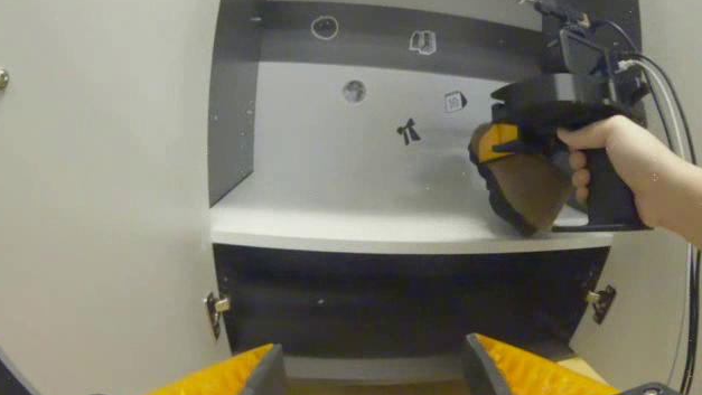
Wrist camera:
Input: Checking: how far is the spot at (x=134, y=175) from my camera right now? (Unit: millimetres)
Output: I'd say 180mm.
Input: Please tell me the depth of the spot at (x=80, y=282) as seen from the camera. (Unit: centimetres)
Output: Roughly 13.0cm.
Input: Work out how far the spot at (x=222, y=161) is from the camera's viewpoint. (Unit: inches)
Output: Its depth is about 15.3in.
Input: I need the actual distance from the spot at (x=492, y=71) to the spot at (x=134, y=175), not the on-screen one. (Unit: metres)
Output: approx 0.526m
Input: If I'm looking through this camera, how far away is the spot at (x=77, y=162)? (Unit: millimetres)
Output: It's 127mm away.
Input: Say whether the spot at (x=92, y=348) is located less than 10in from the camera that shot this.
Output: Yes
